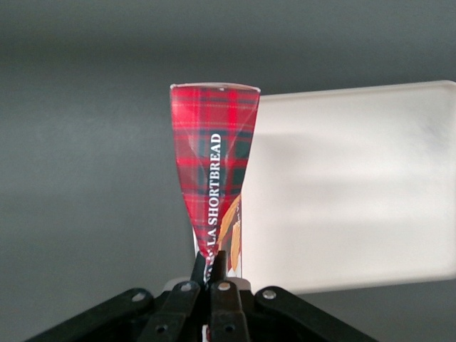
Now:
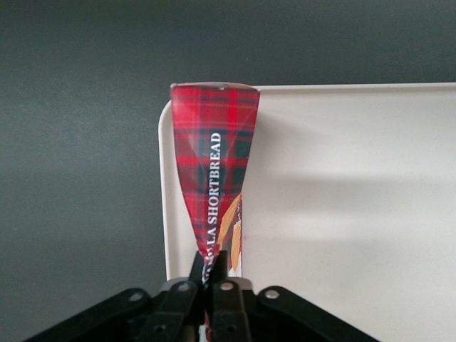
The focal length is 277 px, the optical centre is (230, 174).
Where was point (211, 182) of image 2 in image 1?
moved
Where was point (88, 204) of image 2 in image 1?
[138, 182]
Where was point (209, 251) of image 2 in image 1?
moved
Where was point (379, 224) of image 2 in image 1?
[331, 185]
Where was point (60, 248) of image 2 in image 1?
[122, 212]
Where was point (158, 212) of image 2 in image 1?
hidden
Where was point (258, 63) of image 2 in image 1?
[244, 83]
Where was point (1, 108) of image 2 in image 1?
[82, 124]
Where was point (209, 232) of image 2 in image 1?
moved
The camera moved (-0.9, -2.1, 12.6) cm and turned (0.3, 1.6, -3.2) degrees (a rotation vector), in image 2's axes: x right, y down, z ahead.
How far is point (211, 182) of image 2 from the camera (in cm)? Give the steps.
Match in image 1: it moved, so can't triangulate
Estimated depth ≈ 12.0 cm
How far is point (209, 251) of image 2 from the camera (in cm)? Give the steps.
Match in image 1: it moved, so can't triangulate
Estimated depth ≈ 12.4 cm
